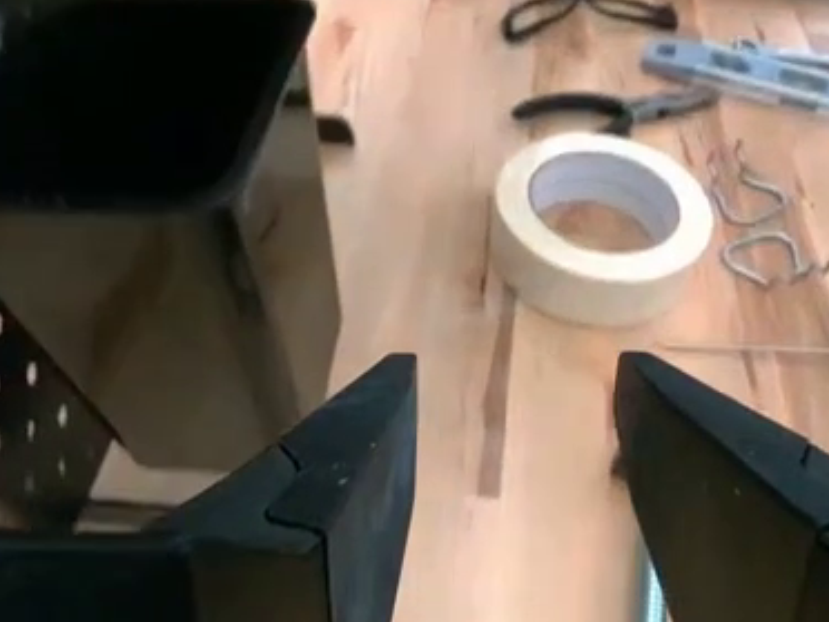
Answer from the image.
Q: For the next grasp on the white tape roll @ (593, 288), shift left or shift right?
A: right
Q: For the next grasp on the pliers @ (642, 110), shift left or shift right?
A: right
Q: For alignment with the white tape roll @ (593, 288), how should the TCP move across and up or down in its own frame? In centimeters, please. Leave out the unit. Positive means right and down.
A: [5.4, 7.4]
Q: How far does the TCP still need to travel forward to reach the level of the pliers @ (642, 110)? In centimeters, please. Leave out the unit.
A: 41.1
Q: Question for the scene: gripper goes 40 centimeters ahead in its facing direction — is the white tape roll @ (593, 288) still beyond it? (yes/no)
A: no
